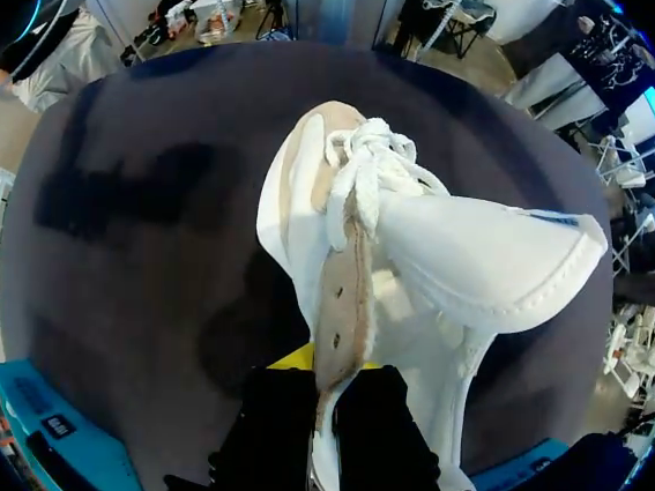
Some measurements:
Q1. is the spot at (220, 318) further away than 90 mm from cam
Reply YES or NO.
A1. YES

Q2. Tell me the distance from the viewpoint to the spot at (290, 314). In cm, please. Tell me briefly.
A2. The range from the camera to the spot at (290, 314) is 22.2 cm.

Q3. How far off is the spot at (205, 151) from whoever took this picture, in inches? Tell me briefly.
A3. The depth of the spot at (205, 151) is 9.5 in.

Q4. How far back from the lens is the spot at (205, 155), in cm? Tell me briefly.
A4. The spot at (205, 155) is at a depth of 24.1 cm.

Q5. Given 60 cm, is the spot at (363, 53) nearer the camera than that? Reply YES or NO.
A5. YES

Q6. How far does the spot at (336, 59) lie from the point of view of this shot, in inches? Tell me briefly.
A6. In this image, the depth of the spot at (336, 59) is roughly 11.0 in.

